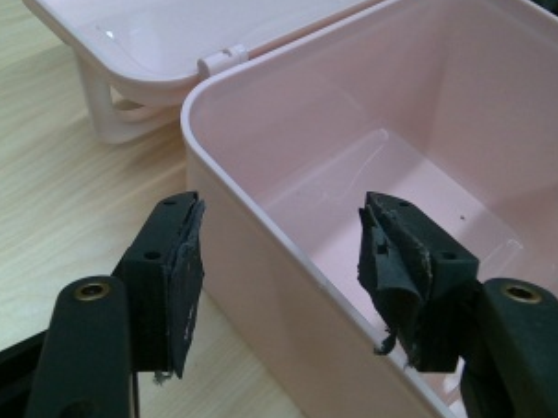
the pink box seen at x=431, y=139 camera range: 316 mm.
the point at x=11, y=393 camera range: 61 mm.
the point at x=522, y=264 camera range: 292 mm.
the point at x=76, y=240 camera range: 237 mm.
